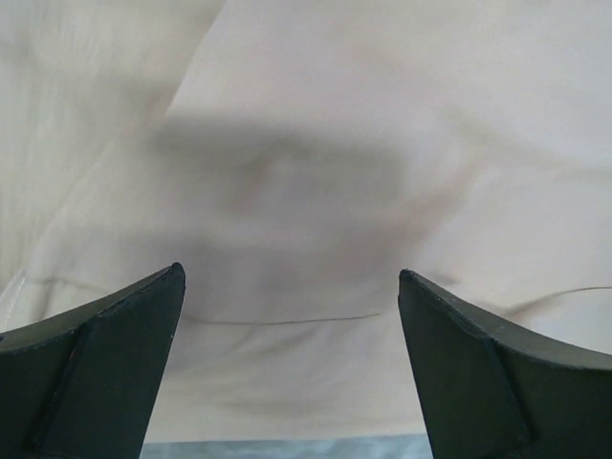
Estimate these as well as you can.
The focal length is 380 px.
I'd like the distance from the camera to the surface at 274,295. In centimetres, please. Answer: 21.0 cm
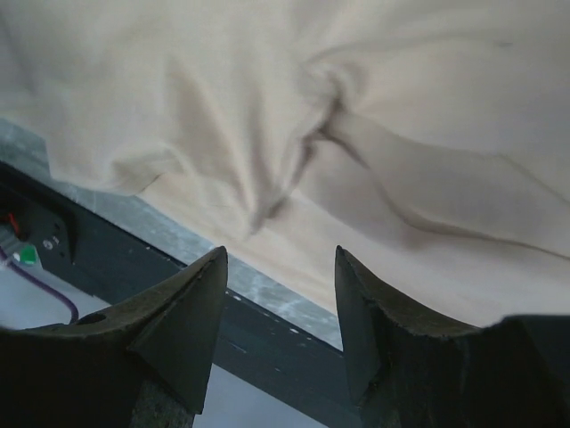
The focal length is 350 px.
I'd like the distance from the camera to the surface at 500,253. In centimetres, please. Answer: 17.7 cm
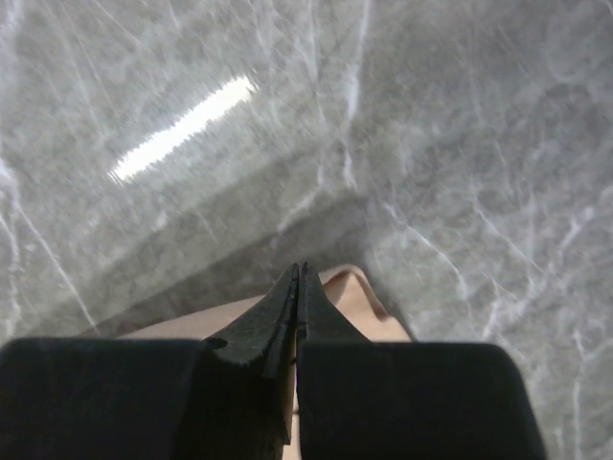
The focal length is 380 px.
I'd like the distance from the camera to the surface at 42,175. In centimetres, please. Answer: 23.3 cm
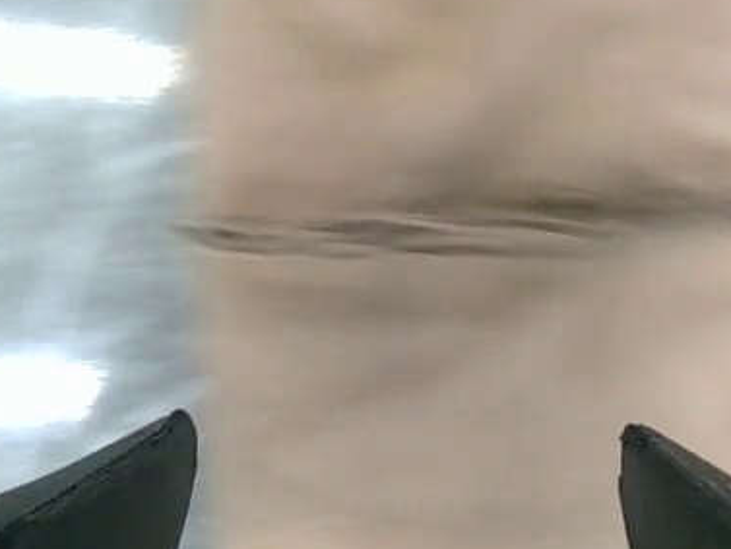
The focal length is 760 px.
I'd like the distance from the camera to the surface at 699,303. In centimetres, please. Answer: 28.6 cm
